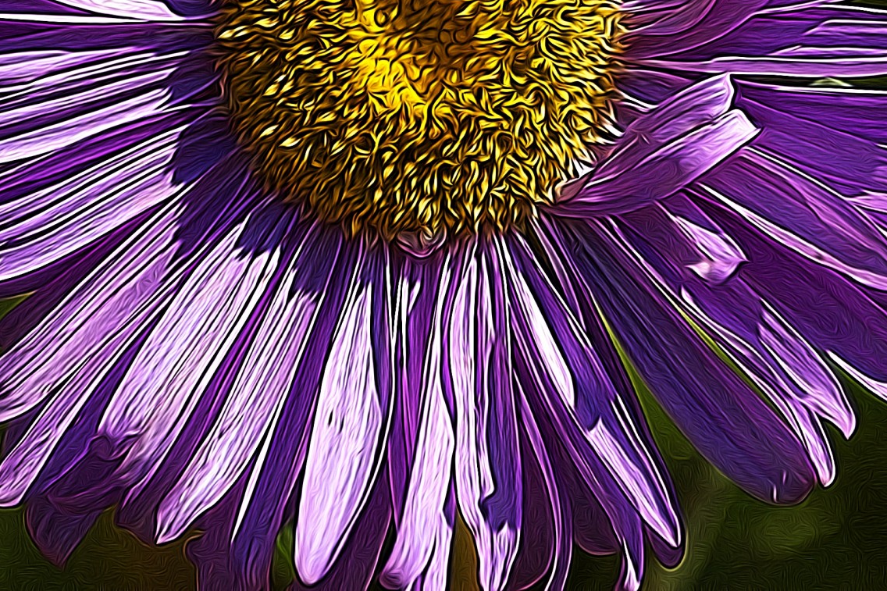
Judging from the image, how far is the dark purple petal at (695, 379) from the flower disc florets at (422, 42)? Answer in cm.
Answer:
1.6 cm
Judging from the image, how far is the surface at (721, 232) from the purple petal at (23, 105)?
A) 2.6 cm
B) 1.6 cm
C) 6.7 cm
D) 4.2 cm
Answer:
A
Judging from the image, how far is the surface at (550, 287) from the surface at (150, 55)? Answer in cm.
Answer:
1.8 cm
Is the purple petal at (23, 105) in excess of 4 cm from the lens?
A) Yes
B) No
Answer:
A
